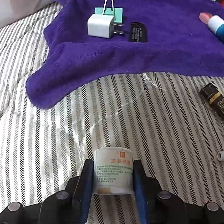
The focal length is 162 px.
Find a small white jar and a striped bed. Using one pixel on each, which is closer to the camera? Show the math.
Small white jar: pixel (112, 169), depth ≈ 10.0 cm
Striped bed: pixel (9, 125), depth ≈ 13.9 cm
Compare the depths: 10.0 < 13.9
Answer: small white jar
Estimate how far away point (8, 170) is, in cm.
11.9
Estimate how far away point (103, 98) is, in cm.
15.5
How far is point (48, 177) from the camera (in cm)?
12.0
